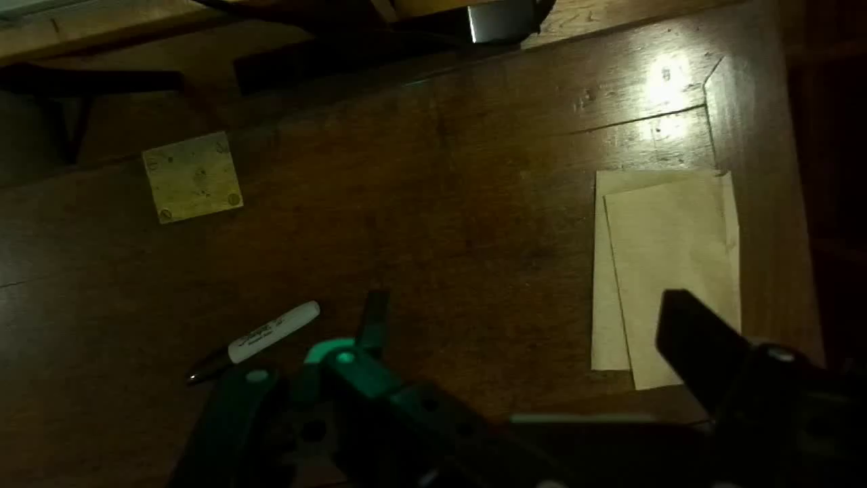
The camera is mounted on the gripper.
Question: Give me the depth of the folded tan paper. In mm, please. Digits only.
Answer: 399

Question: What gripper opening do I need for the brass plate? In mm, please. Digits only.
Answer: 77

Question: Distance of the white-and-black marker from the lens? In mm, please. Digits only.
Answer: 424

